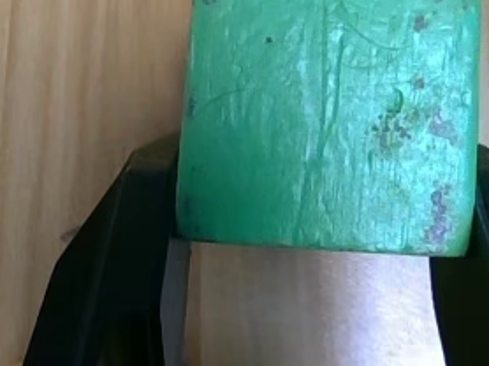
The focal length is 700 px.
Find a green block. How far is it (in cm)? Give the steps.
Pixel: (329, 129)
Edges: (185, 93), (476, 111)
Span in pixels = √((476 - 185)² + (111 - 93)²) = 292 px
Physical span ≈ 3.8 cm
Depth = focal length · physical span / span in pixels = 700 · 3.8 / 292 = 9.1 cm
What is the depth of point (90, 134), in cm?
19.9
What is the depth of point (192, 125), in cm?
9.1
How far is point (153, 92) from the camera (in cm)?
20.3
